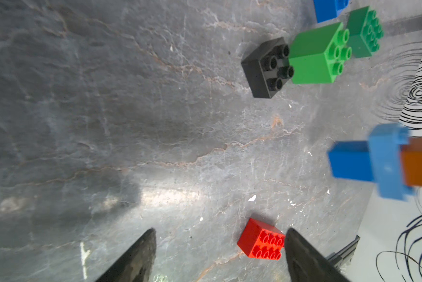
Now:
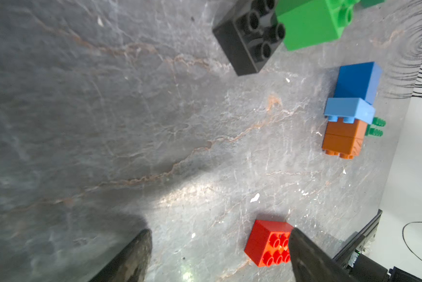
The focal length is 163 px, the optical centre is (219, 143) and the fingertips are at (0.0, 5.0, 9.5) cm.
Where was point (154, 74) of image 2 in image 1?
[197, 88]
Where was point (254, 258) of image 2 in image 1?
[245, 250]
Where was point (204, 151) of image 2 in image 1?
[220, 151]
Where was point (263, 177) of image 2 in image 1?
[261, 182]
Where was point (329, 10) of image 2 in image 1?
[326, 63]
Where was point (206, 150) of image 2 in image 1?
[222, 150]
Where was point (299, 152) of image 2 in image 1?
[292, 166]
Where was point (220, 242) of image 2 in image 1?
[220, 230]
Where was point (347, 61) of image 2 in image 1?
[339, 97]
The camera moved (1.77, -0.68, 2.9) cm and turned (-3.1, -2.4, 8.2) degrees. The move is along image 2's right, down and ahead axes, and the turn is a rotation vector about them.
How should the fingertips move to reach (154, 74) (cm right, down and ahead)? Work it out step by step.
Same point in image 1: (197, 88)
Lens distortion: small
With the camera's turn undone = (197, 88) rotated by (3.1, 2.4, -8.2) degrees = (195, 82)
Disparity in x = 195 - 154 = 41 px
Pixels from centre = 195 - 219 = -24 px
Depth = (focal length * move right - pixels from centre * move ahead) / disparity = (163 * 1.77 - (-24) * 2.9) / 41 = (288.51 - (-69.6)) / 41 = 358.11 / 41 = 8.7 cm
Right of the camera: about -3.5 cm
Down from the camera: about -3.5 cm
From the fingertips = (right, down, depth) - fingertips = (-3.5, -3.5, 8.7) - (0.0, 5.0, 9.5) = (-3.5, -8.5, -0.8) cm
Would the fingertips close on that exact spot? no
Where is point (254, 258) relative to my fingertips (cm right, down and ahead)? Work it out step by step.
Same point in image 1: (245, 250)
Lens distortion: small
With the camera's turn undone = (245, 250) rotated by (3.1, 2.4, -8.2) degrees = (265, 234)
Disparity in y = 234 - 258 = -24 px
Pixels from centre = 234 - 143 = 91 px
Depth = (focal length * move down - pixels from centre * move ahead) / disparity = (163 * (-0.68) - 91 * 2.9) / (-24) = (-110.84 - 263.9) / (-24) = -374.74 / (-24) = 15.6 cm
Right of the camera: about 3.4 cm
Down from the camera: about 10.3 cm
From the fingertips = (right, down, depth) - fingertips = (3.4, 10.3, 15.6) - (0.0, 5.0, 9.5) = (3.4, 5.3, 6.1) cm
Would the fingertips close on that exact spot? no
